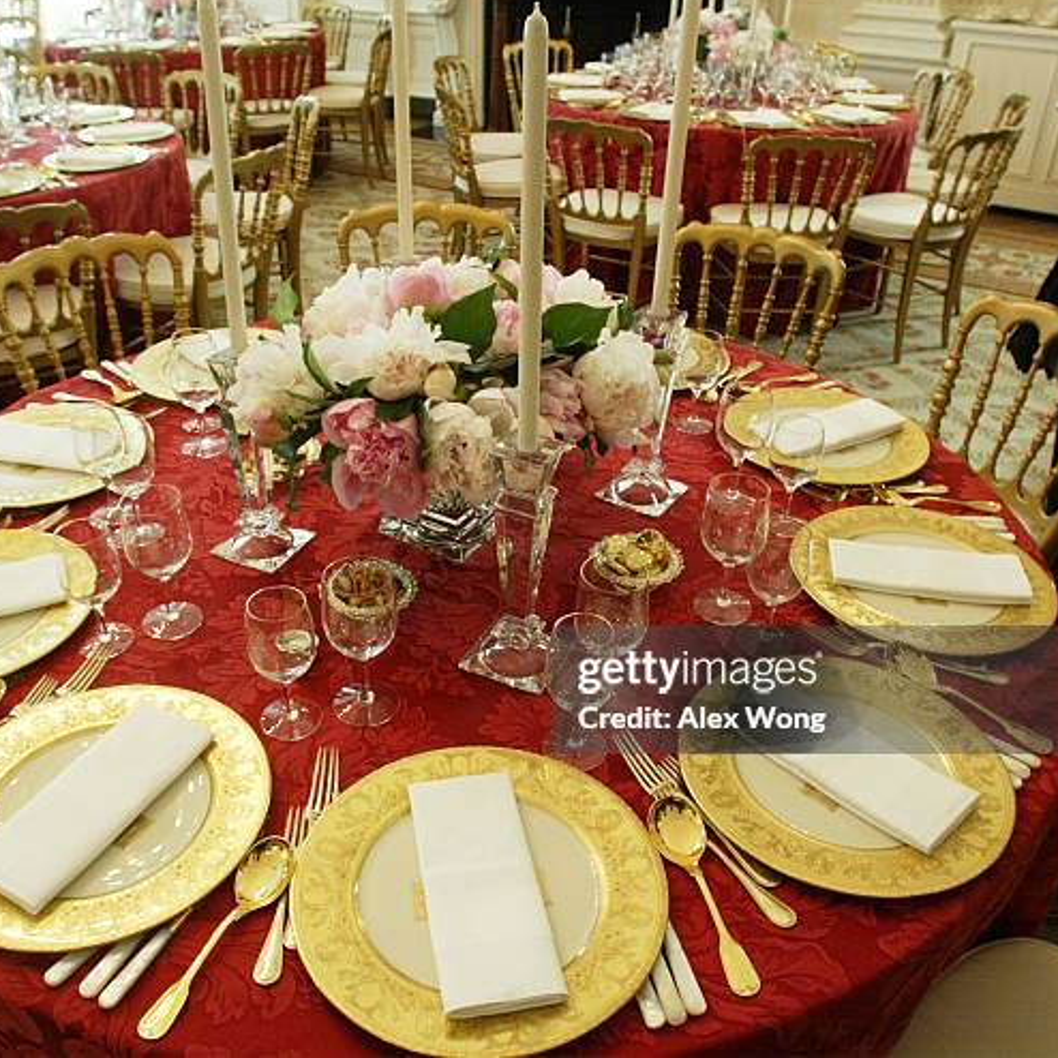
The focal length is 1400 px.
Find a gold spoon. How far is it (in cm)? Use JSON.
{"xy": [249, 898], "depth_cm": 105.7}
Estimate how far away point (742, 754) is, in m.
1.168
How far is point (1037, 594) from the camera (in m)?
1.356
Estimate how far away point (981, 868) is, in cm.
106.4
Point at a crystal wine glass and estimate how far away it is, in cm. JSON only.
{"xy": [360, 632], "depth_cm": 117.8}
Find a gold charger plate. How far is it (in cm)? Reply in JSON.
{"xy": [416, 1001], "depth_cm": 98.1}
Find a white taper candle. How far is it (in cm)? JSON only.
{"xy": [534, 228], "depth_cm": 114.4}
